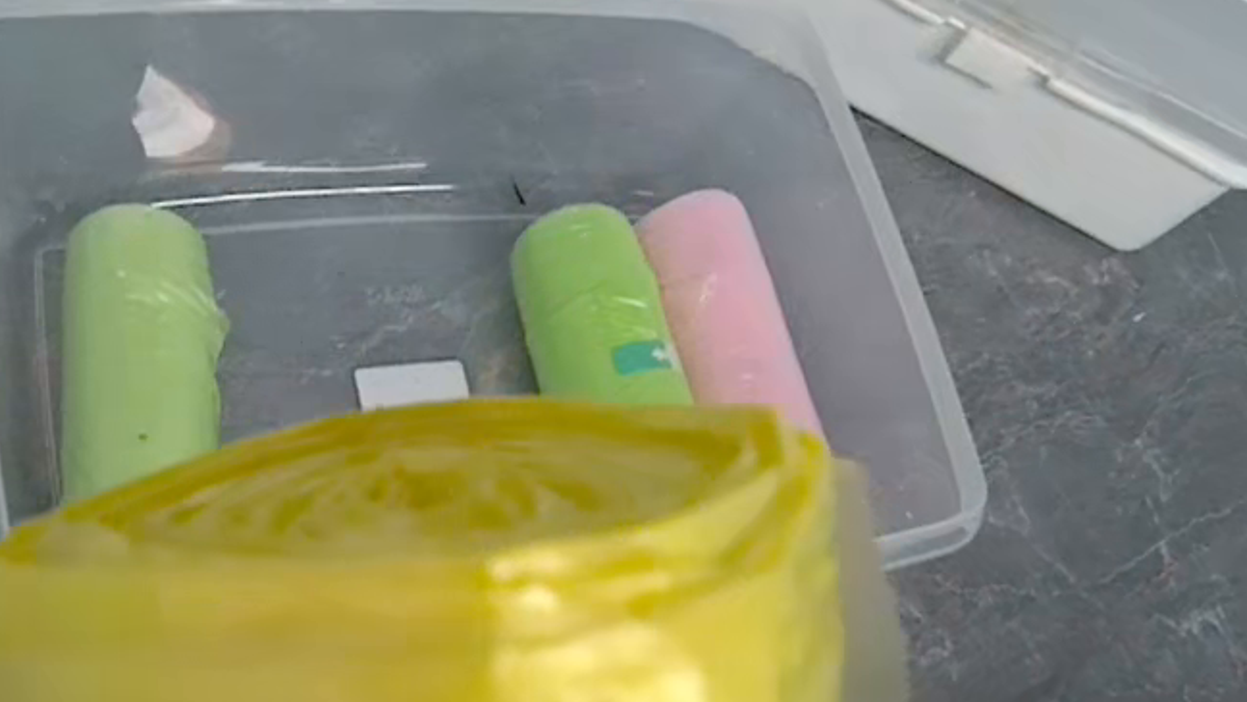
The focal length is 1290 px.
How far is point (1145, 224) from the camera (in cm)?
58.1
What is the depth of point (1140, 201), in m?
0.570
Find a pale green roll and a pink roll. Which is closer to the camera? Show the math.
Pale green roll: pixel (141, 324), depth ≈ 38.6 cm
Pink roll: pixel (706, 251), depth ≈ 47.0 cm
Depths: 38.6 < 47.0
Answer: pale green roll
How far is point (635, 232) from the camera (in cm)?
48.3
